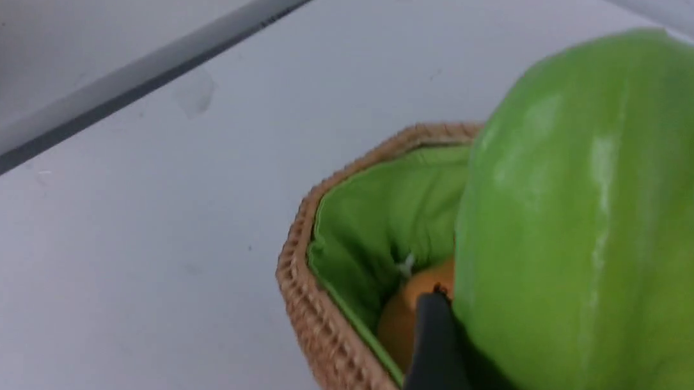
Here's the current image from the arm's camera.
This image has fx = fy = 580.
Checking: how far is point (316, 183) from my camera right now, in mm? 534 mm.
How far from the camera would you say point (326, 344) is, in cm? 27.4 cm.
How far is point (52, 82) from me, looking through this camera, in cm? 77.2 cm.
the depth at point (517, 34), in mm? 620 mm.
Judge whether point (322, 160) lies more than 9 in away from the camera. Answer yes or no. Yes.
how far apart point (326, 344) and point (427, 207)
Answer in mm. 112 mm.
